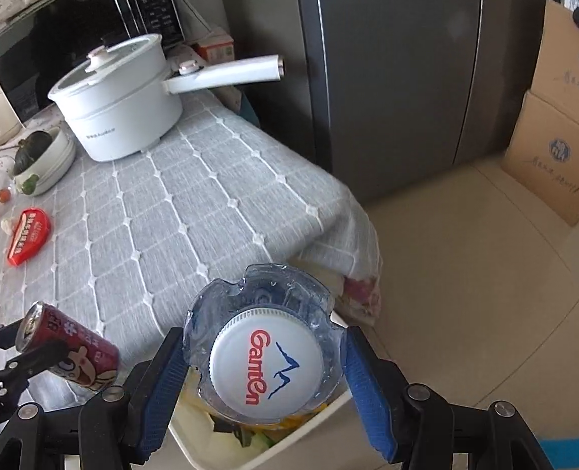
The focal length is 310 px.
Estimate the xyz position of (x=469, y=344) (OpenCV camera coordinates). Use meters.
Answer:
(0.373, 0.215, 0.531)

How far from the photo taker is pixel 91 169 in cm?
51.0

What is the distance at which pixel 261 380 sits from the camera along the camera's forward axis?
0.092m

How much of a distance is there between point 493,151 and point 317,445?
1002mm

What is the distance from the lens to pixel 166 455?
450 mm

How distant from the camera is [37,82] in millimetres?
469

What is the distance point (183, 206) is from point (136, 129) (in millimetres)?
201

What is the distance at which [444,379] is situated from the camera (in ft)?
1.629

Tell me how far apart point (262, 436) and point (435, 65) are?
2.446 ft

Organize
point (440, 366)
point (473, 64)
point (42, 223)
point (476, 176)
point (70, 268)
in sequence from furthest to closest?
point (476, 176)
point (473, 64)
point (440, 366)
point (42, 223)
point (70, 268)

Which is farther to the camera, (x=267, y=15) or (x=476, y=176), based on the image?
(x=476, y=176)

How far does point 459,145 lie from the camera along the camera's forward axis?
74.5 cm

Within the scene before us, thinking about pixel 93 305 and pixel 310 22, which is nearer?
pixel 93 305

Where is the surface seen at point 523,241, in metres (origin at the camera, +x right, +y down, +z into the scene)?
(0.634, 0.006, 0.666)

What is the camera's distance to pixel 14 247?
1.218 ft

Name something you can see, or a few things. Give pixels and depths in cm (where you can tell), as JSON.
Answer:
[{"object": "empty clear water bottle", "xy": [265, 365]}, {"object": "fridge", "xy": [391, 25], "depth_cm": 42.8}, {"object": "white trash bin", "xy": [265, 449]}]

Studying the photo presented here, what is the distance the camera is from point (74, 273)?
1.158ft

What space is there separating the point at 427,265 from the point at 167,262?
55.5cm
